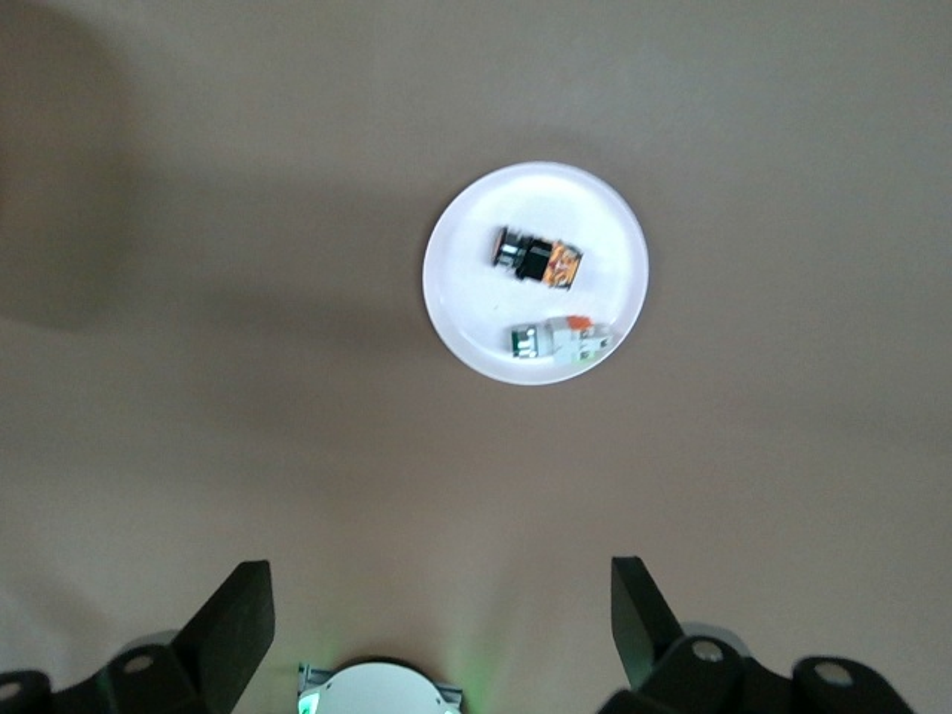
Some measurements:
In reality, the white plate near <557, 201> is 18.6 centimeters wide.
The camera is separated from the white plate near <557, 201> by 46.2 centimeters.
